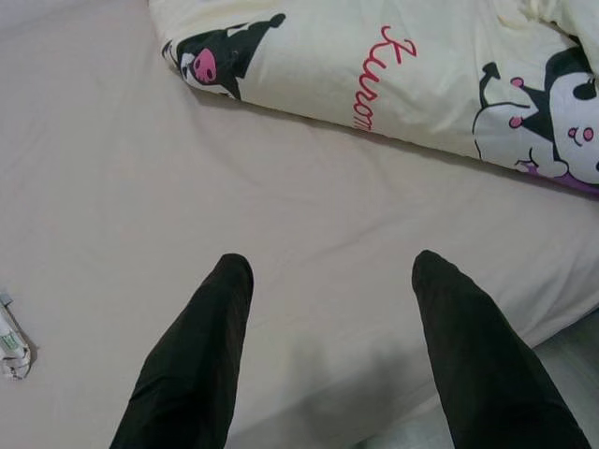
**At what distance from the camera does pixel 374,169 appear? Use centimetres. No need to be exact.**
42 cm.

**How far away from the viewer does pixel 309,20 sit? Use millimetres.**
394 mm.

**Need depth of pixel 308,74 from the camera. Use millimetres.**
403 mm.

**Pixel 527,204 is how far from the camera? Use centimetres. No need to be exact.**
37 cm.

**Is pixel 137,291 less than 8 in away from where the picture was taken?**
No.

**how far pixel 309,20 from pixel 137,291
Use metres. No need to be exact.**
0.33 m.

